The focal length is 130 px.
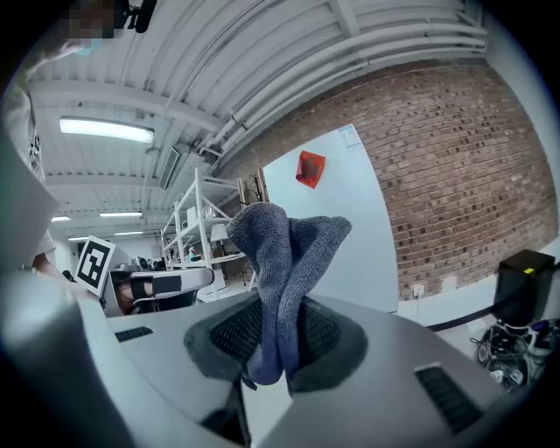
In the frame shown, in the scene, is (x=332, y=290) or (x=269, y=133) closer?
(x=332, y=290)

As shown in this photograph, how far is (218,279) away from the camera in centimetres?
151.3

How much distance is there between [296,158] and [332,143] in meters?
0.184

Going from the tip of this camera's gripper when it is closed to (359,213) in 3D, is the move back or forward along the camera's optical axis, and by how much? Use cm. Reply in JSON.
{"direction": "forward", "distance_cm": 37.4}

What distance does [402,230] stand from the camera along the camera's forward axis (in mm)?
805

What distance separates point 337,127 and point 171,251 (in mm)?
4240

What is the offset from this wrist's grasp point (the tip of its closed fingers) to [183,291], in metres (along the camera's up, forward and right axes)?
(-0.025, 0.022, -0.109)

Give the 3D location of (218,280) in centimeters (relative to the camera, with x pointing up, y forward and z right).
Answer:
(-67.2, 151.1, -77.4)

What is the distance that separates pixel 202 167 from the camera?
1.930 metres

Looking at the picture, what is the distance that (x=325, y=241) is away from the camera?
90 millimetres

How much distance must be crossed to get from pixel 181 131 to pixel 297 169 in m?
2.041

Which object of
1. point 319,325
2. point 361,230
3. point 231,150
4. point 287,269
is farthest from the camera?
point 231,150

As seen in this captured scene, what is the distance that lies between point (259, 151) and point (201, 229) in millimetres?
1182

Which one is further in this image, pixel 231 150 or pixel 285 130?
pixel 231 150

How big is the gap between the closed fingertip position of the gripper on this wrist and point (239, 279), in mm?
2032

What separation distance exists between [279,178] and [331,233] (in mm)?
637

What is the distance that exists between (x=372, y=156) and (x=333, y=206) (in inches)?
31.93

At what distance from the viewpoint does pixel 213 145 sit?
1.614 metres

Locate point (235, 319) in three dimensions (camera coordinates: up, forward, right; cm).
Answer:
(-5.7, 6.9, -2.7)

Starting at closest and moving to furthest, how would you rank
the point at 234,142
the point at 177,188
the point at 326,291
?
the point at 326,291 < the point at 234,142 < the point at 177,188

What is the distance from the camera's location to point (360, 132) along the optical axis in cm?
91.1

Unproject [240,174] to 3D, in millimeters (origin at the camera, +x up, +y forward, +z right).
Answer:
(753, 1791, -573)

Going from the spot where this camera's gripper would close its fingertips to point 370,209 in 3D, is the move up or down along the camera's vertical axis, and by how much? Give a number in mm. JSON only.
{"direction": "up", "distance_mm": 121}

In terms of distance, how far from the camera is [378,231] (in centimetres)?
44.4

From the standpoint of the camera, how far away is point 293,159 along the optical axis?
0.621 metres

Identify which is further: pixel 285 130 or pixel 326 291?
pixel 285 130

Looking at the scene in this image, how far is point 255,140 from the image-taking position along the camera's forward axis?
63.26 inches
